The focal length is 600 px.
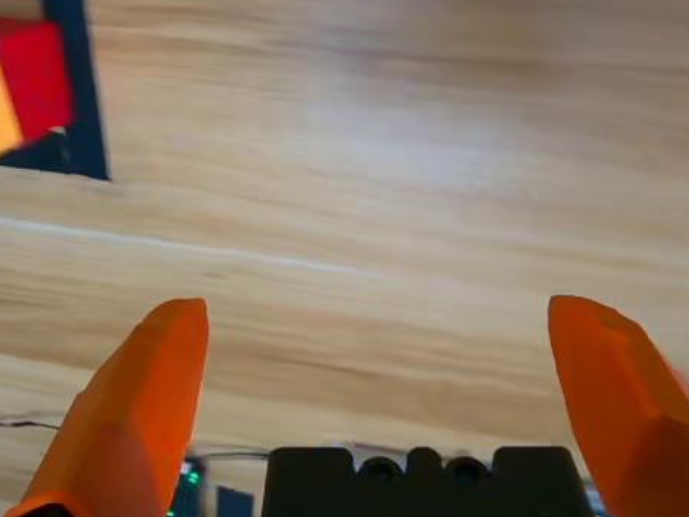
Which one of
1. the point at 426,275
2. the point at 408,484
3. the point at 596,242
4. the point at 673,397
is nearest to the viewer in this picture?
the point at 408,484

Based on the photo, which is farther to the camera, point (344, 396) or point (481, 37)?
point (344, 396)

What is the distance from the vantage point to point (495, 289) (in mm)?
273

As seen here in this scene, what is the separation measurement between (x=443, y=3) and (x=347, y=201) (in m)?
0.09

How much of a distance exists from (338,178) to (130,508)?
0.593ft

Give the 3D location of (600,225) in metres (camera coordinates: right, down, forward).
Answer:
(0.108, -0.014, 0.250)

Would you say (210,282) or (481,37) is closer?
(481,37)

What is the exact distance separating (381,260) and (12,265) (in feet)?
0.63

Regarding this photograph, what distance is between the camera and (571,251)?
0.845 feet

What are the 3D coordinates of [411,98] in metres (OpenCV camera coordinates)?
(0.026, -0.063, 0.237)

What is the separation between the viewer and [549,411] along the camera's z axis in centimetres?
30.3

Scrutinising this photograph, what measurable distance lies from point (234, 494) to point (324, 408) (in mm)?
103

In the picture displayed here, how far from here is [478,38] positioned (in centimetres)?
22.2

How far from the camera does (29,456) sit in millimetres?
390

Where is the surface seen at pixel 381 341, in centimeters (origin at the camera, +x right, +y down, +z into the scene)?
(1.9, 4.2, 29.8)

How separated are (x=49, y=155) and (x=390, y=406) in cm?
20.8

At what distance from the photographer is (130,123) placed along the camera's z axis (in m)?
0.26

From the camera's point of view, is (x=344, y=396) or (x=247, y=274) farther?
(x=344, y=396)

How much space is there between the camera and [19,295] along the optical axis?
1.055ft

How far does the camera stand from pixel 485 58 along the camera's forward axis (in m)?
0.23

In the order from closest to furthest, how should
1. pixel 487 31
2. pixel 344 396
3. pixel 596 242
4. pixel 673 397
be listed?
pixel 673 397 < pixel 487 31 < pixel 596 242 < pixel 344 396

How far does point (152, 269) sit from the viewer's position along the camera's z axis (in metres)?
0.30

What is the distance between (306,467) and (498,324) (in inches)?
8.56
